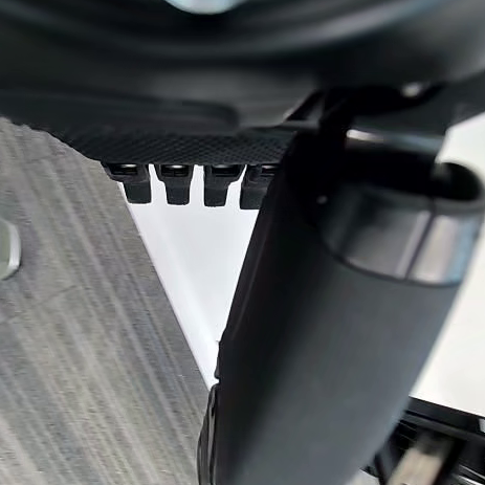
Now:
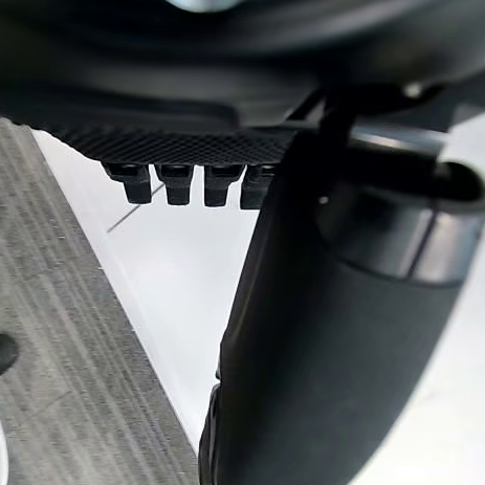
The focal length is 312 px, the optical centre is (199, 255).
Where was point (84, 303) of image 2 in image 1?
[89, 198]
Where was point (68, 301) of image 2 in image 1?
[72, 193]
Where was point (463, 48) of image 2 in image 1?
on the gripper
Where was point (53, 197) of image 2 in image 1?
hidden
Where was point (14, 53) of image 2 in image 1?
on the gripper
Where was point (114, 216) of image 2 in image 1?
hidden
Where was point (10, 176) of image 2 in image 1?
hidden
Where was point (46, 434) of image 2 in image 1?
[49, 323]
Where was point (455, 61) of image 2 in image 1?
on the gripper
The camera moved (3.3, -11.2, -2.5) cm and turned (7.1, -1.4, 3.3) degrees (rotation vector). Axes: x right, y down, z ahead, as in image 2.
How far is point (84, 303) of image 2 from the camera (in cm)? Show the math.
In image 1: (89, 198)
Lens distortion: small
Corrected for the turn = (89, 198) rotated by (-7.1, 1.4, -3.3) degrees = (97, 244)
Disparity in y = 244 − 303 = -59 px
Pixels from centre = 244 − 255 = -11 px
Depth = (focal length × move down − pixels from centre × move ahead) ÷ disparity = (312 × (-11.2) − (-11) × (-2.5)) ÷ (-59) = (-3494.4 − 27.5) ÷ (-59) = -3521.9 ÷ (-59) = 59.7 cm
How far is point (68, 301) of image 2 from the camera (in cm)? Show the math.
In image 1: (72, 193)
Lens distortion: small
Corrected for the turn = (72, 193) rotated by (-7.1, 1.4, -3.3) degrees = (80, 240)
Disparity in y = 240 − 301 = -61 px
Pixels from centre = 240 − 255 = -15 px
Depth = (focal length × move down − pixels from centre × move ahead) ÷ disparity = (312 × (-11.2) − (-15) × (-2.5)) ÷ (-61) = (-3494.4 − 37.5) ÷ (-61) = -3531.9 ÷ (-61) = 57.9 cm
